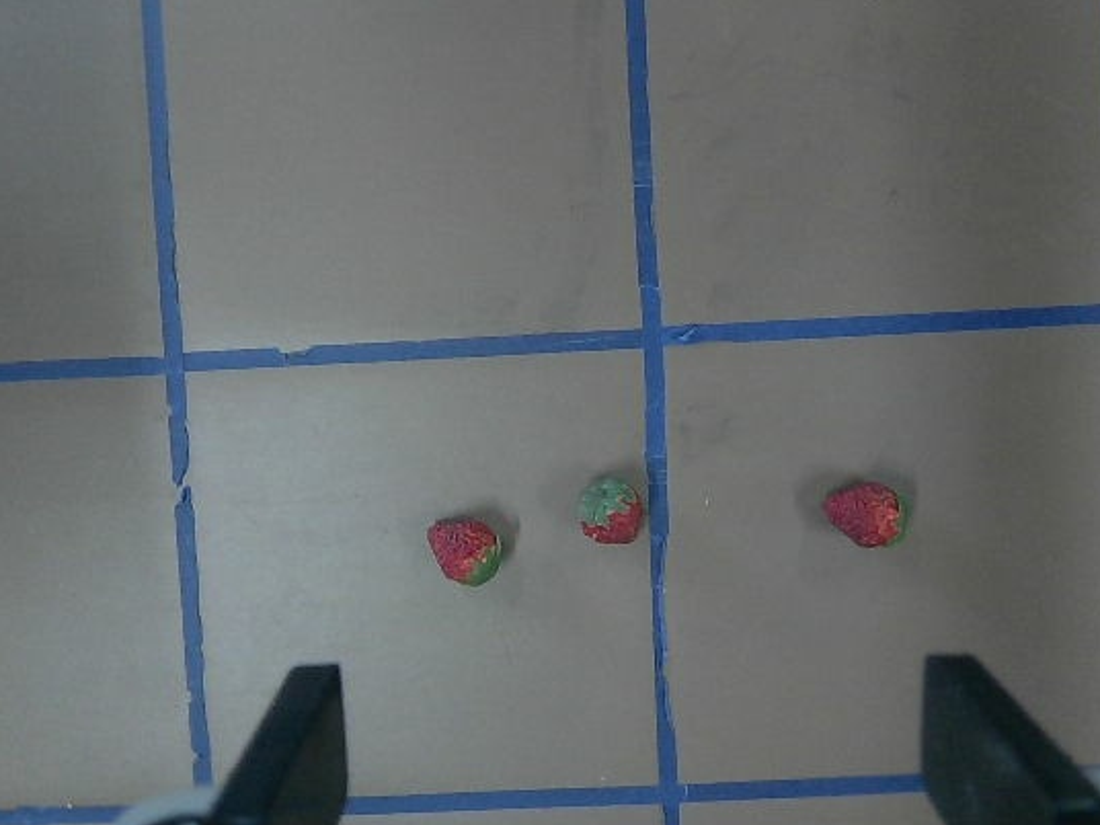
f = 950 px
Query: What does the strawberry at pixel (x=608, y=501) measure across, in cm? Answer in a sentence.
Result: From the image, the width of the strawberry at pixel (x=608, y=501) is estimated at 3.1 centimeters.
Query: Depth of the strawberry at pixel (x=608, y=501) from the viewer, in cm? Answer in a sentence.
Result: The strawberry at pixel (x=608, y=501) lies at roughly 46.3 centimeters from the camera.
